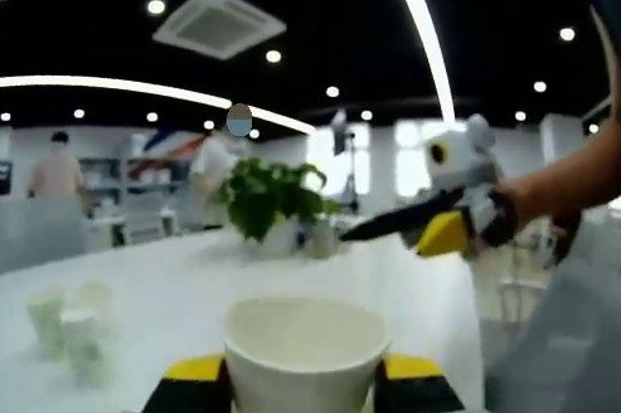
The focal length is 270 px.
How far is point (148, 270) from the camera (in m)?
0.655
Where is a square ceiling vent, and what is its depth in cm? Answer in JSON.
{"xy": [214, 25], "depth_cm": 170.1}
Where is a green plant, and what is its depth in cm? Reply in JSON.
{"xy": [260, 195], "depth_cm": 70.0}
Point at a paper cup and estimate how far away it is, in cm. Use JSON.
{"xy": [301, 354], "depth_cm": 11.3}
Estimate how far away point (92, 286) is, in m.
0.284
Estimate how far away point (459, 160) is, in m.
0.252
